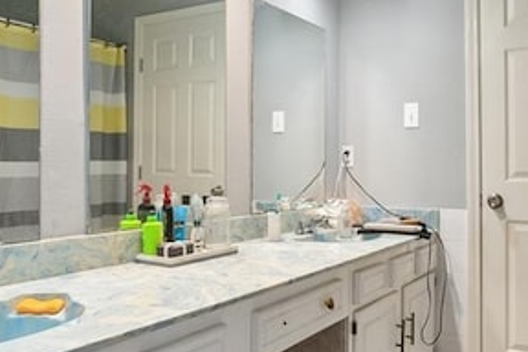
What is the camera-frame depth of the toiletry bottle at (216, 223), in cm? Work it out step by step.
Edge pixels: (215, 196), (217, 245)
Real size parallel to the image plane ≈ 17.9 cm
Apparent size = √((217 − 215)² + (245 − 196)²) = 49 px
Focal length ≈ 520 px
Distance from the camera = focal length × real size / apparent size = 520 × 17.9 / 49 = 190.0 cm
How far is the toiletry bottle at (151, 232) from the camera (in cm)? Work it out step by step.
Edge pixels: (151, 214), (152, 255)
Real size parallel to the image plane ≈ 12.9 cm
Apparent size = √((152 − 151)² + (255 − 214)²) = 41 px
Distance from the camera = focal length × real size / apparent size = 520 × 12.9 / 41 = 163.6 cm
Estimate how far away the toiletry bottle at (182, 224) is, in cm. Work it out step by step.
Edge pixels: (181, 203), (181, 240)
Real size parallel to the image plane ≈ 12.2 cm
Apparent size = 240 − 203 = 37 px
Distance from the camera = focal length × real size / apparent size = 520 × 12.2 / 37 = 171.5 cm
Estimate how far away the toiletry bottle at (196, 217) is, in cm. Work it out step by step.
Edge pixels: (198, 194), (198, 246)
Real size parallel to the image plane ≈ 17.5 cm
Apparent size = 246 − 194 = 52 px
Distance from the camera = focal length × real size / apparent size = 520 × 17.5 / 52 = 175.0 cm
